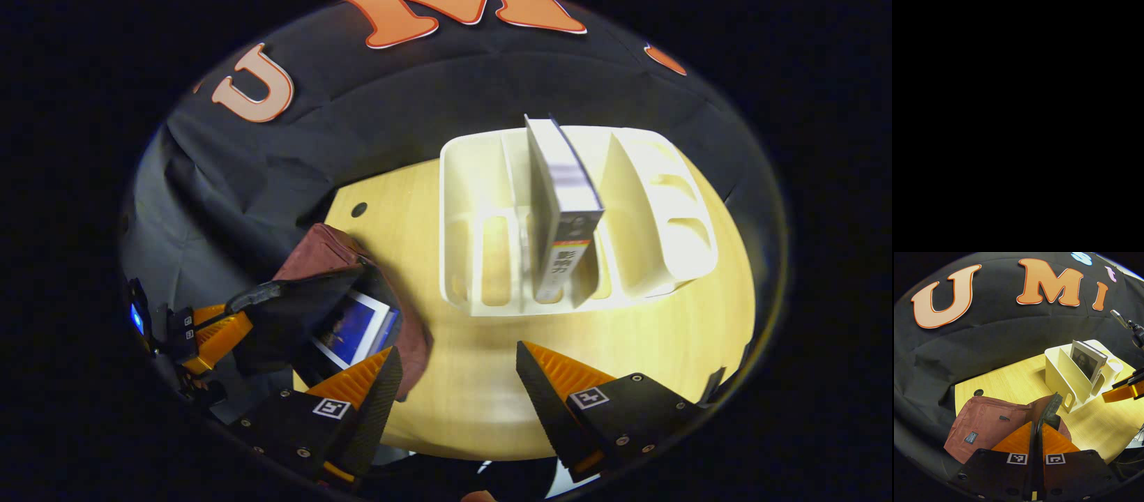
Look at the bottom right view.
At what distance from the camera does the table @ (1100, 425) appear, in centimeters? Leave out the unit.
32.4

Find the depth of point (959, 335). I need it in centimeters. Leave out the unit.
38.0

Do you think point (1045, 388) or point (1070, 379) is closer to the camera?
point (1070, 379)

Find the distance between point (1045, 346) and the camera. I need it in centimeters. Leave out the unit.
63.4

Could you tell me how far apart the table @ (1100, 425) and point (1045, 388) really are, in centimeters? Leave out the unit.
33.1

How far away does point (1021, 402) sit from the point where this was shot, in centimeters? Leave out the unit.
48.0

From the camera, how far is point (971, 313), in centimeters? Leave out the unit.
32.5

